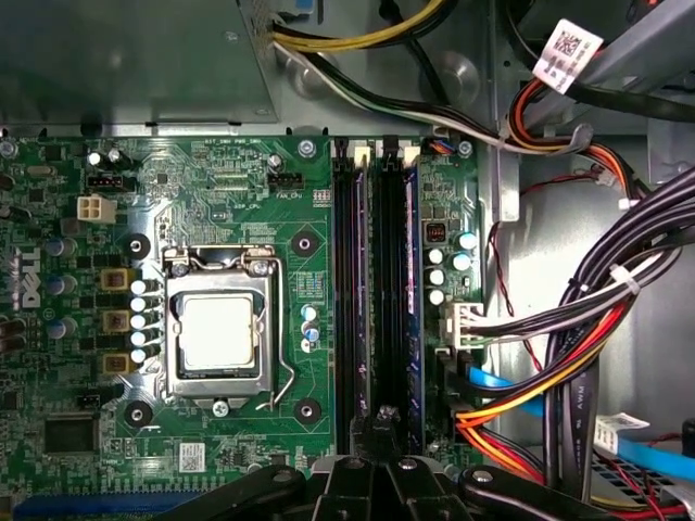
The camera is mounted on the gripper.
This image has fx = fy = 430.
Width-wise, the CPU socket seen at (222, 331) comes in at 4.8 cm.
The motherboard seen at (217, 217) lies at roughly 19.3 cm from the camera.
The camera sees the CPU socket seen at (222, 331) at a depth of 18.7 cm.
